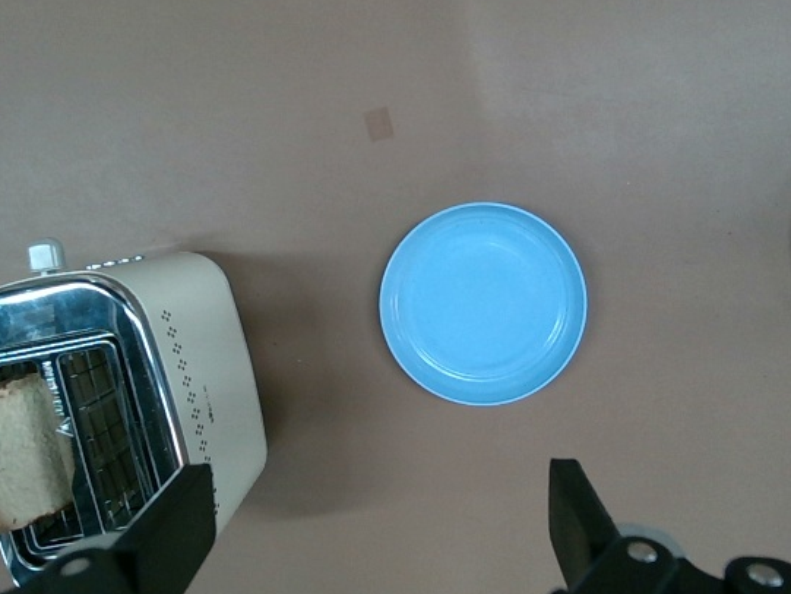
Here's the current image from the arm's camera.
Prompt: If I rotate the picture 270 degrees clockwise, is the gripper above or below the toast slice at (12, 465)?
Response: above

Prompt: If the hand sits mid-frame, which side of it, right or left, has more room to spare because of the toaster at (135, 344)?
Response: right

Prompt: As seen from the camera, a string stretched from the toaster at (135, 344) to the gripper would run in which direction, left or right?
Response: right

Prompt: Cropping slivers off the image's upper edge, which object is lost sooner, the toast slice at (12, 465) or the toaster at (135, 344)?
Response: the toaster

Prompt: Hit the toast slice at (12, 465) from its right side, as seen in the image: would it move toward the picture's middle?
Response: no

